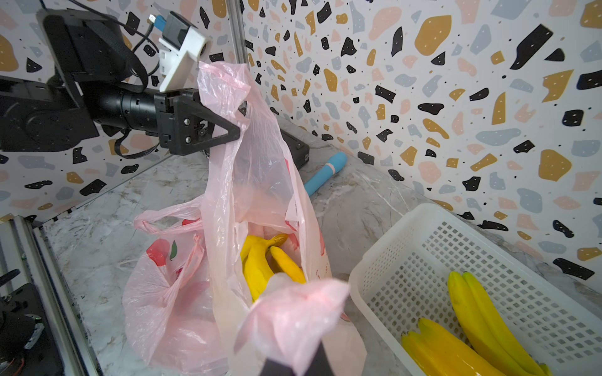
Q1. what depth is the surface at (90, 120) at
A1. about 25.7 centimetres

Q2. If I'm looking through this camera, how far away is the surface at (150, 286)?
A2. about 36.8 centimetres

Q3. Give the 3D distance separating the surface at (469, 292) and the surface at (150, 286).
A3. about 56.2 centimetres

